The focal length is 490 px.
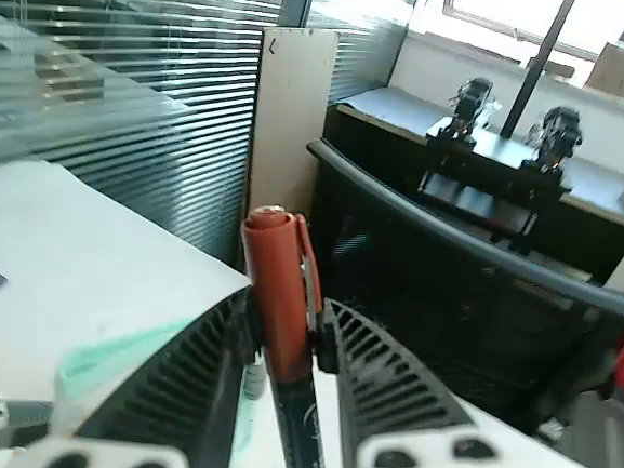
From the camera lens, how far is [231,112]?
131.6 centimetres

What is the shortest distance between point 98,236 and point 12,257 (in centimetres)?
10.4

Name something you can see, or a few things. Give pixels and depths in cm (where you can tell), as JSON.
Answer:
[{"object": "marker", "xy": [278, 281], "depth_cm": 12.7}, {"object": "pouch", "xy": [121, 351]}]

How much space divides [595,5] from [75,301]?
193.9 cm

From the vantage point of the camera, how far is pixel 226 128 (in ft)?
4.347

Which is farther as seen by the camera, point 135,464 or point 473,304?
point 473,304

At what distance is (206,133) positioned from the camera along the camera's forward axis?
4.135ft

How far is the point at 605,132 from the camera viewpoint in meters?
1.900

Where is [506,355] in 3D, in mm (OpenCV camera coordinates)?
(303, 188, 760)

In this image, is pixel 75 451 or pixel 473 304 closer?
pixel 75 451

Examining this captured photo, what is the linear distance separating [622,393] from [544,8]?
1503 millimetres

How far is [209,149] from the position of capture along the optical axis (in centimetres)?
129.8

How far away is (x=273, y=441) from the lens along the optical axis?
0.476 metres

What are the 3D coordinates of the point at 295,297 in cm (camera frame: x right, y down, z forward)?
(-0.4, 1.7, 13.0)

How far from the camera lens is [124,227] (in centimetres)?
68.7

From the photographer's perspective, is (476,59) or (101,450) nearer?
(101,450)

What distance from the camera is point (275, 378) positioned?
13.9cm

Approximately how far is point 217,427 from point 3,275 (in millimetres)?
576
